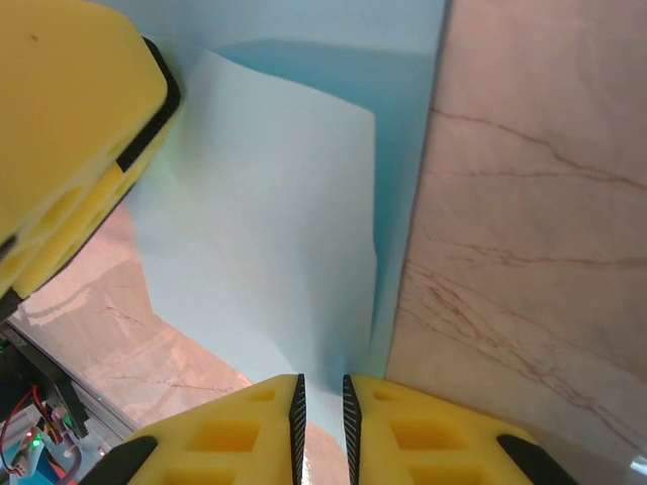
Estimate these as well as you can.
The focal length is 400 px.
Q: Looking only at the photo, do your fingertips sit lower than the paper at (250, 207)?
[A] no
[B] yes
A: [B] yes
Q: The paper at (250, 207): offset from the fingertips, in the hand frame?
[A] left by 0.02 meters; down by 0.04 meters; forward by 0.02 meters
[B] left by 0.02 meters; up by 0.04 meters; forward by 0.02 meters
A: [B] left by 0.02 meters; up by 0.04 meters; forward by 0.02 meters
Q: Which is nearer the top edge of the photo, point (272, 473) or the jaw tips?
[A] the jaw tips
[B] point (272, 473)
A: [A] the jaw tips
